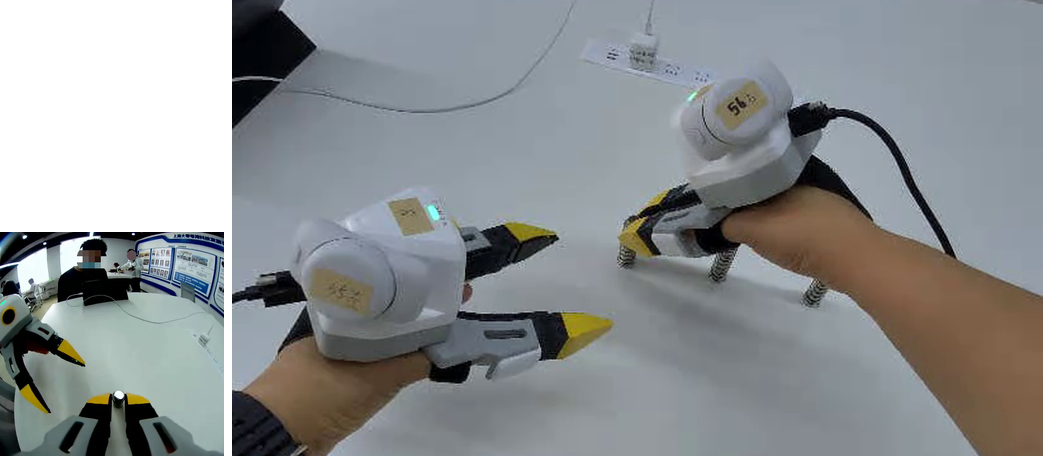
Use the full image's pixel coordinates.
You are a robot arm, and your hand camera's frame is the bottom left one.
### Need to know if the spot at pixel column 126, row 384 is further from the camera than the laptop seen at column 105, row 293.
No

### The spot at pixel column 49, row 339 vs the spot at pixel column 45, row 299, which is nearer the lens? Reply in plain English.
The spot at pixel column 49, row 339, by the look of it.

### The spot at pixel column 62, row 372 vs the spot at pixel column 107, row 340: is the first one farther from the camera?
No

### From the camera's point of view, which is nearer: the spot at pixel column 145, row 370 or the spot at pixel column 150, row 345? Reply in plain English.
The spot at pixel column 145, row 370 is closer to the camera.

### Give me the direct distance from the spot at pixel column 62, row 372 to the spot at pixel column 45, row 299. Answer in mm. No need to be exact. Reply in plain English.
My estimate is 4896 mm.

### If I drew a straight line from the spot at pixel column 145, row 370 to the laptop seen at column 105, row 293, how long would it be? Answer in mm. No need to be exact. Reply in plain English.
Approximately 394 mm.

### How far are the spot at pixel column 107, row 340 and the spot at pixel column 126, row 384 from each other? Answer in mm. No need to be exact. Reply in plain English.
It comes to 125 mm.

